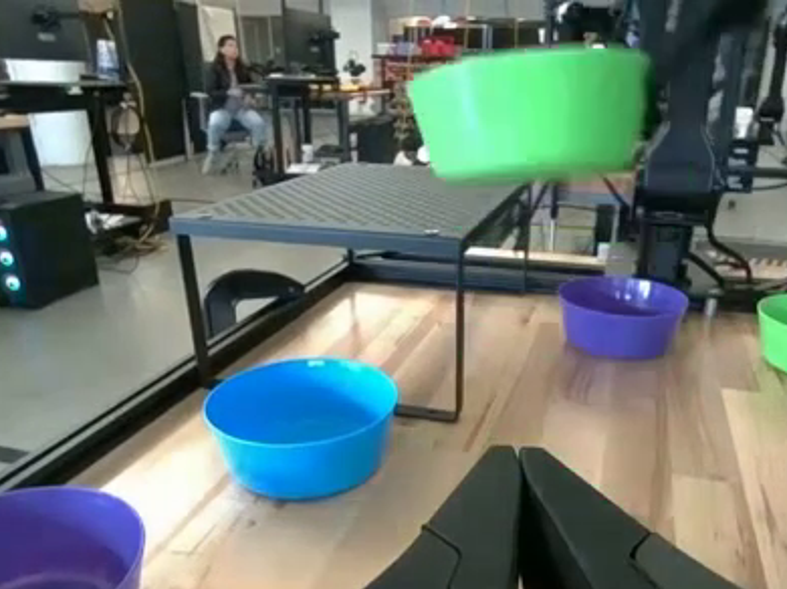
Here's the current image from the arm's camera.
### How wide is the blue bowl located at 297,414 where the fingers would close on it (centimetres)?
10.7cm

